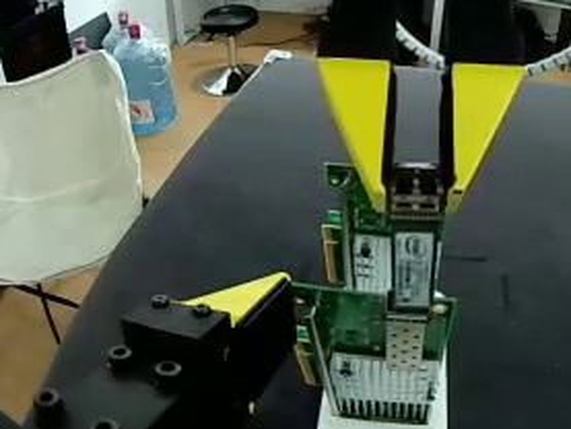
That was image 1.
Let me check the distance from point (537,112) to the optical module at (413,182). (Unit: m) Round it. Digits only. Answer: 0.49
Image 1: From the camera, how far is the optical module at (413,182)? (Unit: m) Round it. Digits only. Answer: 0.12
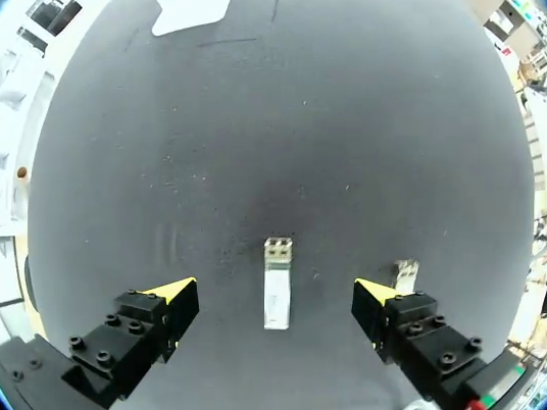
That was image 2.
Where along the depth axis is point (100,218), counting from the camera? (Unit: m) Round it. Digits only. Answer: 0.14
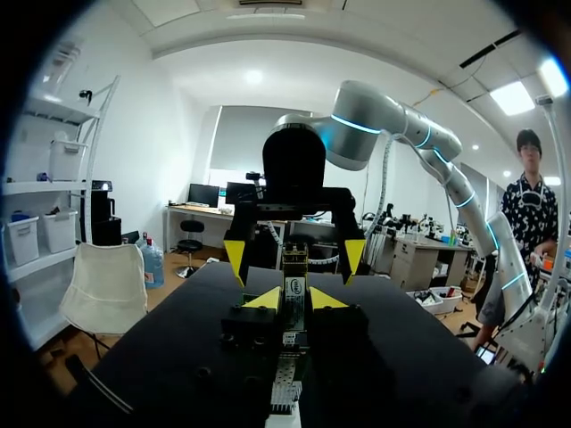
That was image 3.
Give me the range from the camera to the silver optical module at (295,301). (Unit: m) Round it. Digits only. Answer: 0.10
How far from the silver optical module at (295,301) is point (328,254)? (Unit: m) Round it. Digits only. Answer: 2.82
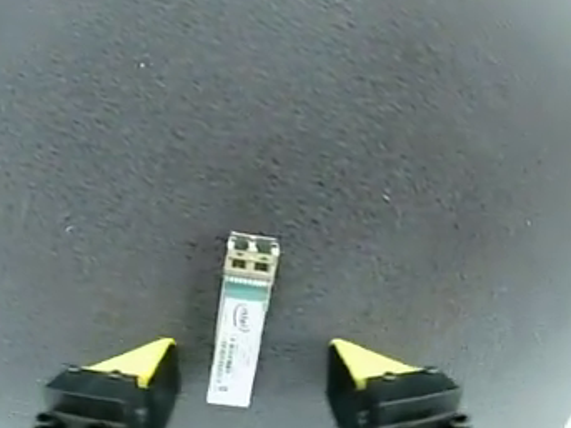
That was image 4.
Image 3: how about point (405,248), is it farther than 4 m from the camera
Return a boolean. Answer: false
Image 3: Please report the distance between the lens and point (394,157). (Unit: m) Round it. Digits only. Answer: 2.83
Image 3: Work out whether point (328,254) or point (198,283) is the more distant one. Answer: point (328,254)
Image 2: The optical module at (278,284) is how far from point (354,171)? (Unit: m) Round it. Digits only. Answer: 0.08
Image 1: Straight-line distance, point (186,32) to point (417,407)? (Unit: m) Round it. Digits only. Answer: 3.03
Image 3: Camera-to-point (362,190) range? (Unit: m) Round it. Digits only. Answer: 2.97
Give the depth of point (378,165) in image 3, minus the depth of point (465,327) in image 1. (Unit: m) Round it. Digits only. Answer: 2.64
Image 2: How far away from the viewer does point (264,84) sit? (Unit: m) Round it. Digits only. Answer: 0.13
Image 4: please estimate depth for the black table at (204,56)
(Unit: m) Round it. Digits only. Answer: 0.10
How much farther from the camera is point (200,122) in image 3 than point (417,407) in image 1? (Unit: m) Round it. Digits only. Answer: 2.57
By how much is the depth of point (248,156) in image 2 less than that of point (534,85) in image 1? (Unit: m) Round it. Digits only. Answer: 0.41
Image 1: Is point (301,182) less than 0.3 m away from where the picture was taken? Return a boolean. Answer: false
